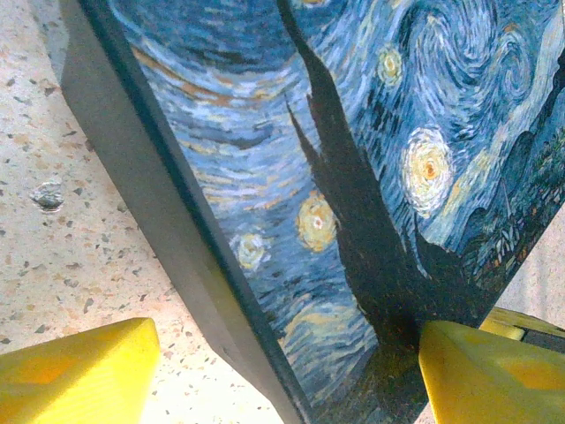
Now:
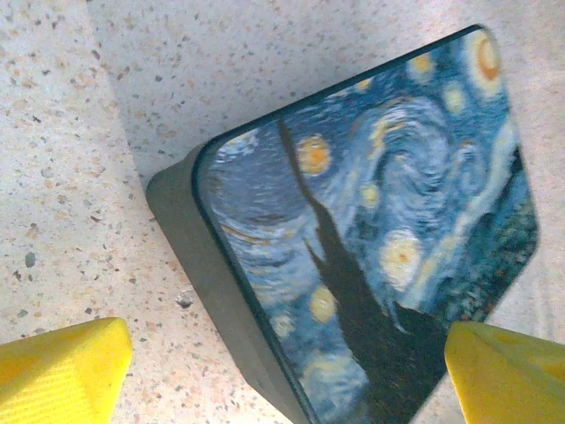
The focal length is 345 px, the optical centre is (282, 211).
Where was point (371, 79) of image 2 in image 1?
out of view
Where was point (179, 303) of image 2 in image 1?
[38, 202]
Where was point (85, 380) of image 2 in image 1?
on the gripper
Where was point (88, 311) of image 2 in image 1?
out of view
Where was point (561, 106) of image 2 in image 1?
out of view
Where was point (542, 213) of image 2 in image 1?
hidden
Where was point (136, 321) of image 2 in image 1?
out of view
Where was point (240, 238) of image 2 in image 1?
moved
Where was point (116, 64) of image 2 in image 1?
out of view
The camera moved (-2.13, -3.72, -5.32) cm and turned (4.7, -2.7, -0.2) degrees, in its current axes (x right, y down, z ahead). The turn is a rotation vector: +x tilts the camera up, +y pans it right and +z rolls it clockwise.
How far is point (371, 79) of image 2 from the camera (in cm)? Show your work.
Same point in image 1: out of view, so can't triangulate
Depth by eye ~ 12.2 cm
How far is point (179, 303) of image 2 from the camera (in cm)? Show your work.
Same point in image 1: (38, 202)
Lens distortion: small
With the camera's turn undone = (38, 202) rotated by (-4.7, 2.7, 0.2) degrees = (61, 229)
Shift in x = 61 - 179 = -118 px
Pixels from centre = 61 - 282 = -221 px
Depth = (focal length * move right - pixels from centre * move ahead) / shift = (345 * (-2.13) - (-221) * (-5.32)) / (-118) = (-734.85 - 1175.72) / (-118) = -1910.57 / (-118) = 16.2 cm
